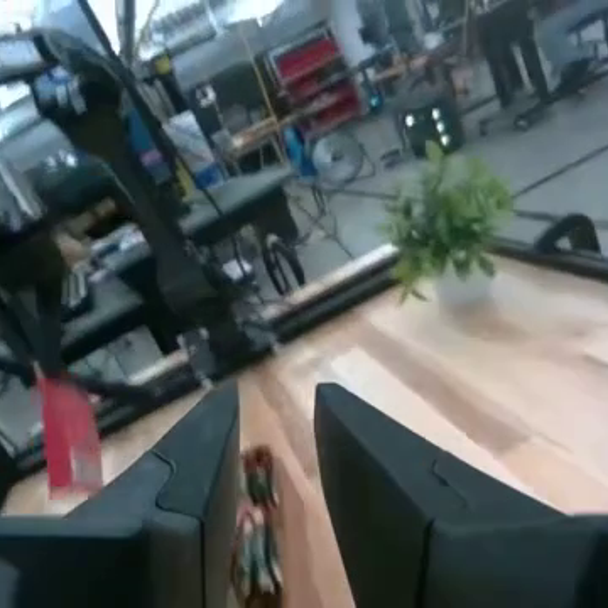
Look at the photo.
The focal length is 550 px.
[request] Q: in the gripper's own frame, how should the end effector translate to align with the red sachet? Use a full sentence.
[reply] Before approaching the red sachet, the arm must first move 99 mm to the left and 120 mm down.
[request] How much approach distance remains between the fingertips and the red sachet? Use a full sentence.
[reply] Projected onto the approach axis, the distance from the fingertips to the red sachet comes to 172 mm.
